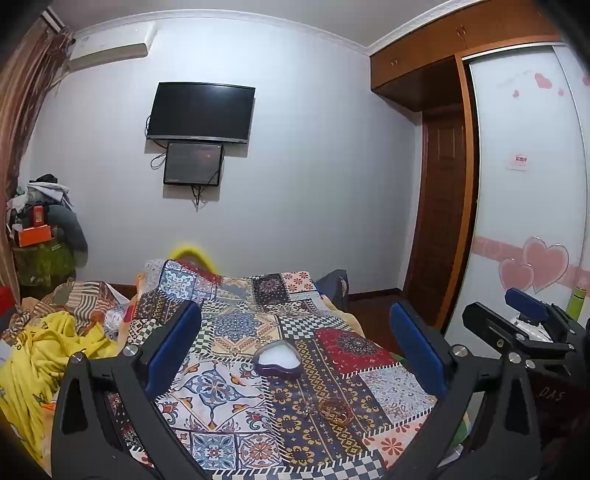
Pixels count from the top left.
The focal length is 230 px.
lens-to-surface at x=290, y=226 distance:
1.7 m
the patchwork cloth seen at x=229, y=391 camera range:
0.3 m
the purple heart-shaped jewelry box seen at x=277, y=359 distance to camera:
0.4 m
farther from viewpoint the surface at x=442, y=273 vs the surface at x=236, y=63:
the surface at x=442, y=273
